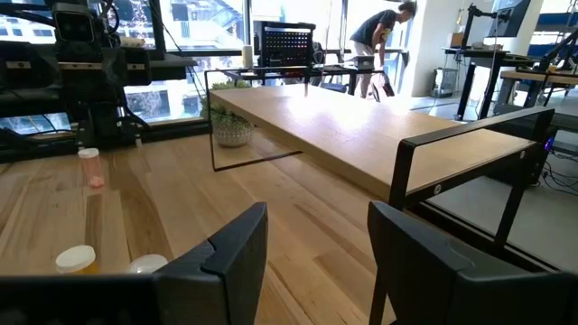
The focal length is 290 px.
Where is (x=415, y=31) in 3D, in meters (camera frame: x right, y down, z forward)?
(1.957, -2.124, 4.681)

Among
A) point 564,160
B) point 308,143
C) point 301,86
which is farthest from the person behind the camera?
point 564,160

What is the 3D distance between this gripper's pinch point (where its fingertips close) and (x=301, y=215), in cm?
31.7

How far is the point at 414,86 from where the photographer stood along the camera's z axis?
4.953 metres

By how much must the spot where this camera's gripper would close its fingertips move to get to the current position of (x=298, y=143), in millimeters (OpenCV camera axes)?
(-7, -36, 166)

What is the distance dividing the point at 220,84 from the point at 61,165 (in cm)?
34.4

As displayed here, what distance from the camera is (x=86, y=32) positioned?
0.457 metres

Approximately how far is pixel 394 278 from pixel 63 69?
54.7 centimetres

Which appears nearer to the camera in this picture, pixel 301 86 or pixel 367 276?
pixel 367 276

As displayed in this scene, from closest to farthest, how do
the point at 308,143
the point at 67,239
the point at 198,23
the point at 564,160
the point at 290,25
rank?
the point at 308,143, the point at 67,239, the point at 290,25, the point at 564,160, the point at 198,23

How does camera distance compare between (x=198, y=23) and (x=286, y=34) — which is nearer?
(x=286, y=34)

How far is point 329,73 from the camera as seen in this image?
282.1cm

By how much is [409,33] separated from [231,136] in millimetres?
5056

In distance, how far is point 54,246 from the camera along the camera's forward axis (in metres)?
0.344

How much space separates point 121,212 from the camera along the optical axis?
0.411 meters

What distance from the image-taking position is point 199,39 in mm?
3391

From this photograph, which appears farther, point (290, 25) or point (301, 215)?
point (290, 25)

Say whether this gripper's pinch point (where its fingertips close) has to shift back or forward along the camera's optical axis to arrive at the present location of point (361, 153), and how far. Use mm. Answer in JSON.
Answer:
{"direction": "forward", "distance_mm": 133}

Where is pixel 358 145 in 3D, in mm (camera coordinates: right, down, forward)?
(56, -15, 259)

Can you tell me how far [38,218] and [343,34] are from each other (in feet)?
14.961

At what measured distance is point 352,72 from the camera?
2.940m

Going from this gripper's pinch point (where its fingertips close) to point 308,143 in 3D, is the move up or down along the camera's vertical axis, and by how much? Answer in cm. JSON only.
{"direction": "up", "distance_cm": 3.5}

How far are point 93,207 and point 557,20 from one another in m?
4.975

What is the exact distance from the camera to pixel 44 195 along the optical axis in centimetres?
44.9

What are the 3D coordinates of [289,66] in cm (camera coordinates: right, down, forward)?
(-4.2, -83.4, 252.3)

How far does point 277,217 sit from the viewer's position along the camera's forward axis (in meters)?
0.414

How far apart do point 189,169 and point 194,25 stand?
3343mm
